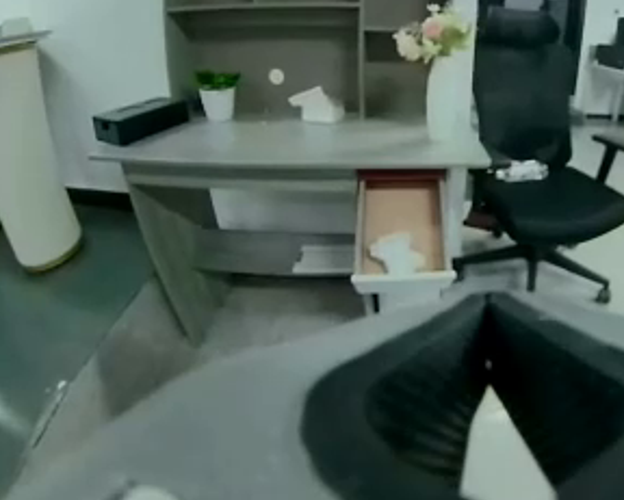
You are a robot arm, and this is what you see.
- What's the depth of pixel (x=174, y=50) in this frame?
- 97.9 cm from the camera.
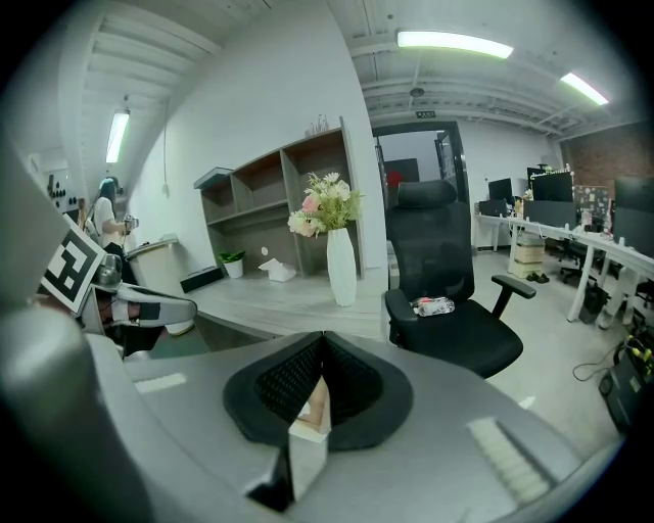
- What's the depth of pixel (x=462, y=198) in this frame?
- 227.0 cm from the camera.
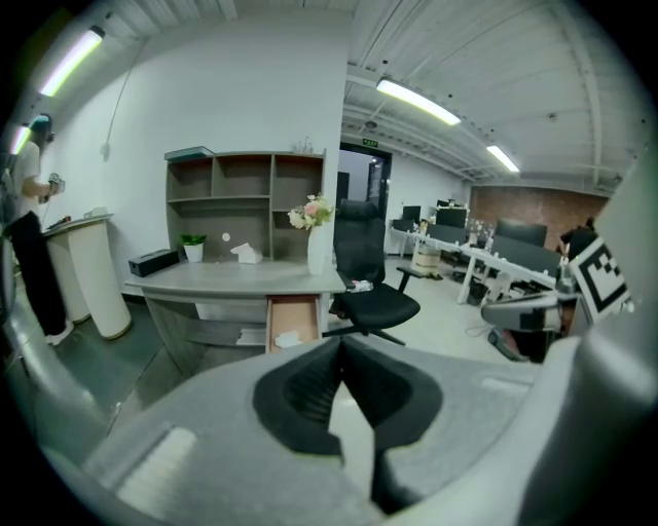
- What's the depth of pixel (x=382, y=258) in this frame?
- 127.4 cm from the camera.
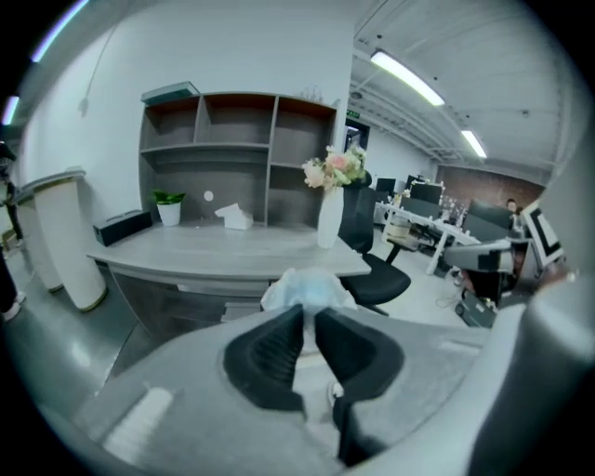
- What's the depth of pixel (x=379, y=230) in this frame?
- 339.8 cm from the camera.
